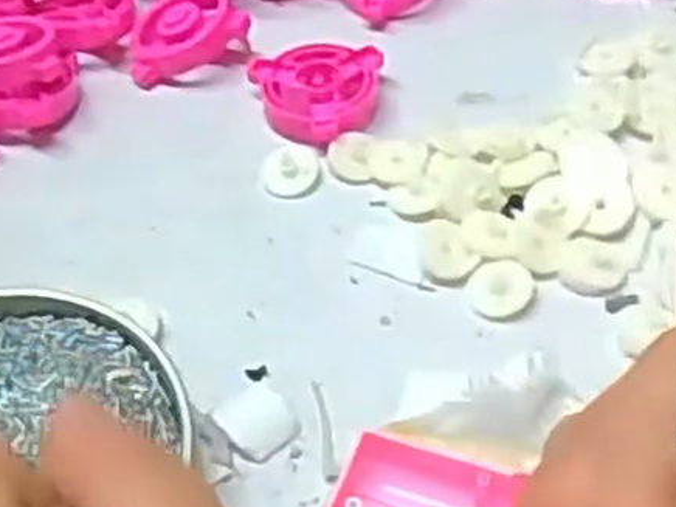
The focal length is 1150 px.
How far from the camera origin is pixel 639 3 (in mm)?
518

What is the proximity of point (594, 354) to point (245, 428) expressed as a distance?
0.393 feet

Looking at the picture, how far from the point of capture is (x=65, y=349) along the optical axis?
37.9 cm

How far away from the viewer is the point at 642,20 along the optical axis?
0.51 m

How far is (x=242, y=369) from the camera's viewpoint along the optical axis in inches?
15.38

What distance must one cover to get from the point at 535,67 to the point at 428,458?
23.4 centimetres

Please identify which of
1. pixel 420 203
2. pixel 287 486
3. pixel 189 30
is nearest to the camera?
pixel 287 486

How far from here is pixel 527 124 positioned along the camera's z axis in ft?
1.51

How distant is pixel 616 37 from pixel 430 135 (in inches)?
3.78

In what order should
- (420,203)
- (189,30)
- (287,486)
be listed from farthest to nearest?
(189,30) → (420,203) → (287,486)

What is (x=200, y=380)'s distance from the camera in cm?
38.7

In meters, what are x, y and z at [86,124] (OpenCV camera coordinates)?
(-0.109, -0.055, 0.489)

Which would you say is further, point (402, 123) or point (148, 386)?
point (402, 123)

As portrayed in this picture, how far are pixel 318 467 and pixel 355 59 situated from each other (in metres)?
0.19

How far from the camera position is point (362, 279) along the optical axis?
418mm

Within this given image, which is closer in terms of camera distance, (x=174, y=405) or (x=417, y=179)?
(x=174, y=405)

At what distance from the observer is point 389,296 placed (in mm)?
412

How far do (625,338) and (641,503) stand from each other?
10.50 inches

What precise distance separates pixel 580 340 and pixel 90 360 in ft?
0.54

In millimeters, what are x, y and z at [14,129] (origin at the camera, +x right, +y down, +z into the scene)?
(-136, -52, 475)

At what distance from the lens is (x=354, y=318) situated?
16.04 inches

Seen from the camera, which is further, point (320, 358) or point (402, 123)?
point (402, 123)

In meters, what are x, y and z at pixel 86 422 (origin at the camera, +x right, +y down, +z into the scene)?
(-0.043, 0.029, 0.195)
